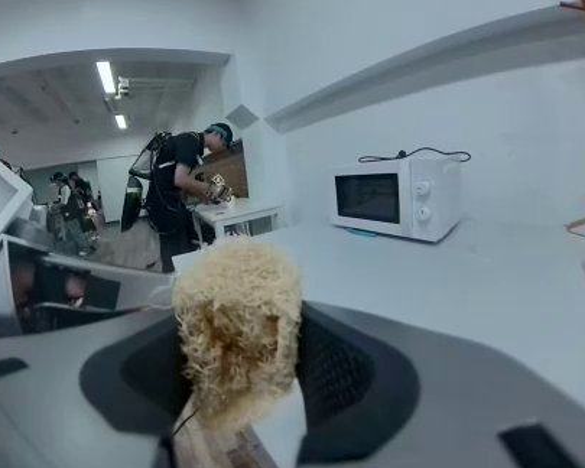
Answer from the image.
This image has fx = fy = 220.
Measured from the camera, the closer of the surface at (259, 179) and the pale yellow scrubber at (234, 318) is the pale yellow scrubber at (234, 318).
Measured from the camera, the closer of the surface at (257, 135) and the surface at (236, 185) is the surface at (257, 135).
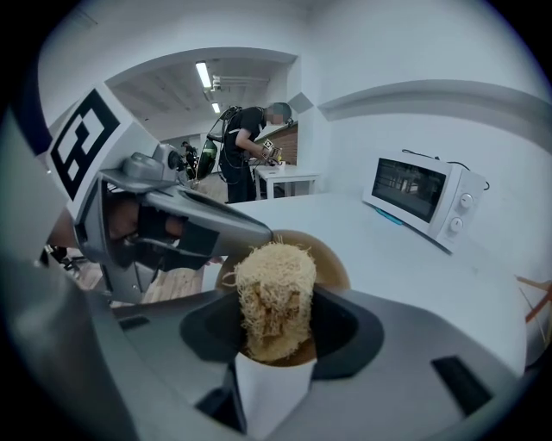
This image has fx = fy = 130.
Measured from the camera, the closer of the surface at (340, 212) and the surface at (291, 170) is the surface at (340, 212).
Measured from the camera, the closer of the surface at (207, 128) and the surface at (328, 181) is the surface at (328, 181).
